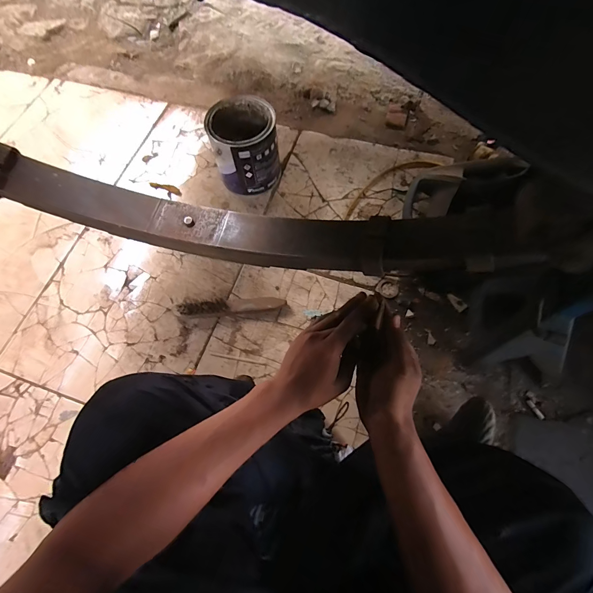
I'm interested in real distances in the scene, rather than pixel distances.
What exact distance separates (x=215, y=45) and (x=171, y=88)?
186 mm

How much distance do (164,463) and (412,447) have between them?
25.9 cm

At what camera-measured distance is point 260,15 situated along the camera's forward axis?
1.00 meters

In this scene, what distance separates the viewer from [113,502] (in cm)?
30.3

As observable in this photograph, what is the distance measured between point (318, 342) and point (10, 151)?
47.2 cm

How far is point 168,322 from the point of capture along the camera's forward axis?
2.162 ft

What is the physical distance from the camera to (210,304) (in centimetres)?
65.3

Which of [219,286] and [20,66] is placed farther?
[20,66]

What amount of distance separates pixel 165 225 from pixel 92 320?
35.1 centimetres

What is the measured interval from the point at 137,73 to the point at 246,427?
103.7 cm

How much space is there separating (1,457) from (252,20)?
127.4cm

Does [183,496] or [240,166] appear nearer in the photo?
[183,496]

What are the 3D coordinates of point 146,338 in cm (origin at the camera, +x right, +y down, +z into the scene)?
(-30.4, 8.6, 64.8)

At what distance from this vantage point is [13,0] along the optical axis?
97.9 cm

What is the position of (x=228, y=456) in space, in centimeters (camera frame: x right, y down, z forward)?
(-7.4, 17.4, 34.9)

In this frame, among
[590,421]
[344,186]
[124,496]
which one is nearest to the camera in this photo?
[124,496]

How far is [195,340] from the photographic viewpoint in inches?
25.47

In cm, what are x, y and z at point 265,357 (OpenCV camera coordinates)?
(-6.1, 11.9, 62.8)

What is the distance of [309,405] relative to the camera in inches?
14.94

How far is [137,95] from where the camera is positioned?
34.64 inches

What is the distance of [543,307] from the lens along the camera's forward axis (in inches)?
19.31

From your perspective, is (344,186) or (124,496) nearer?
(124,496)

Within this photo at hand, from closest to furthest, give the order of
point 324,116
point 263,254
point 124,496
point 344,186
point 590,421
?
point 124,496
point 263,254
point 590,421
point 344,186
point 324,116
